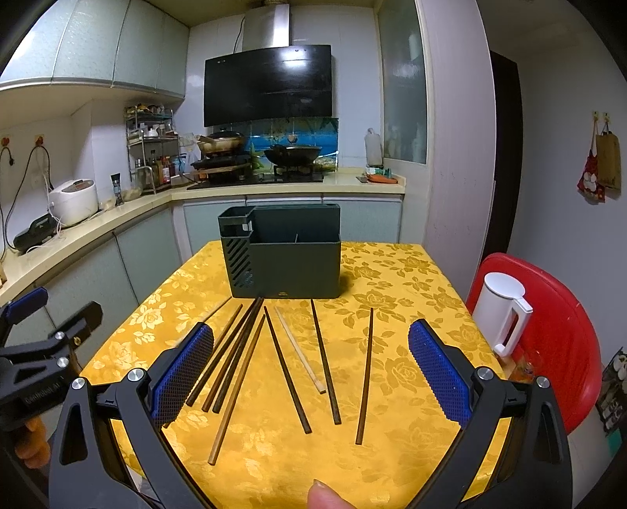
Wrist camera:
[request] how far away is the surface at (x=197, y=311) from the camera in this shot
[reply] 409 mm
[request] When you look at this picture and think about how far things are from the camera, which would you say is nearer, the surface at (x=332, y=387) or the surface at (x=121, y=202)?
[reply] the surface at (x=332, y=387)
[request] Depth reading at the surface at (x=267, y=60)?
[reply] 1126 mm
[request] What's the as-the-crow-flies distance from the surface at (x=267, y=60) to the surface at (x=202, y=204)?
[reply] 1015 mm
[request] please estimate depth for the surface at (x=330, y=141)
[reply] 1474 mm
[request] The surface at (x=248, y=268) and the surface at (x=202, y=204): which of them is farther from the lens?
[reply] the surface at (x=202, y=204)
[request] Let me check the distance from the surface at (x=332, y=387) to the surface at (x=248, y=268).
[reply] 252 mm
